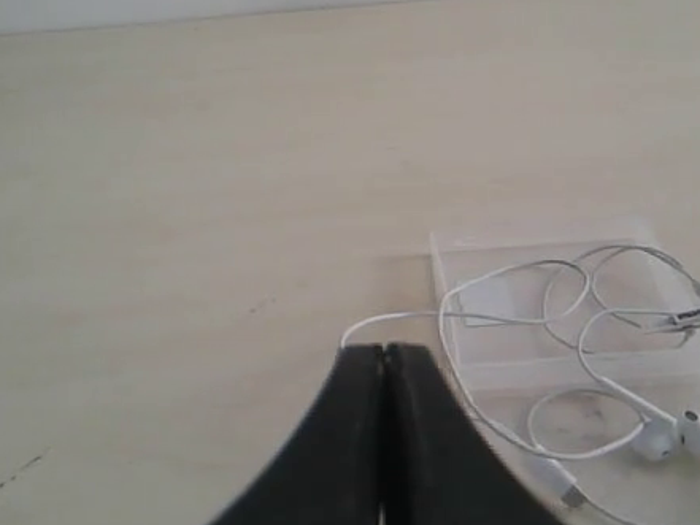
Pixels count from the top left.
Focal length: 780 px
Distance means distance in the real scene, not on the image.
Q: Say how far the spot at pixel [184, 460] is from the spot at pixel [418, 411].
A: ~9.6 in
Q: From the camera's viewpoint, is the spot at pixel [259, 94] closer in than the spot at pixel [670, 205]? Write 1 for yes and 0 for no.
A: 0
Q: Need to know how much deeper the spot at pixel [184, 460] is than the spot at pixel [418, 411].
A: ~8.9 in
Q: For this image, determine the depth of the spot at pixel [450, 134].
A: ~19.3 in
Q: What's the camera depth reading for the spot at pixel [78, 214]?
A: ~17.8 in
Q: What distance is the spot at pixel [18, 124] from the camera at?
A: ~21.2 in
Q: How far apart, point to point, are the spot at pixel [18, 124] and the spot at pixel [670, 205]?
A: ~16.6 in
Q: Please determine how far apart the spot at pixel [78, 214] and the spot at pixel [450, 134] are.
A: ~9.0 in
